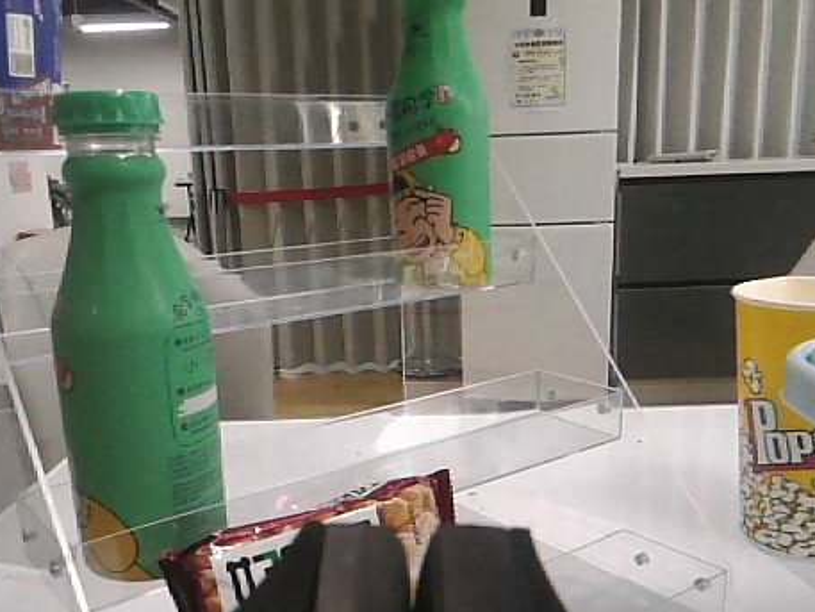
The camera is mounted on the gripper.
At a constant speed, which of the popcorn cup or the green bottle at [136, 379] would the camera reach sooner if heading straight for it? Return JSON. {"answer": "the green bottle"}
After a 180-degree roll of the camera about its lens axis, is the popcorn cup pictured to the right or left of the green bottle at [136, 379]? Return JSON. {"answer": "left"}
If this picture were projected onto a screen, which side would the popcorn cup be on for the audience in front: right or left? Return JSON. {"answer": "right"}
Would the green bottle at [136, 379] need a longer hook than the popcorn cup to pull it in to the camera? Return JSON. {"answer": "no"}
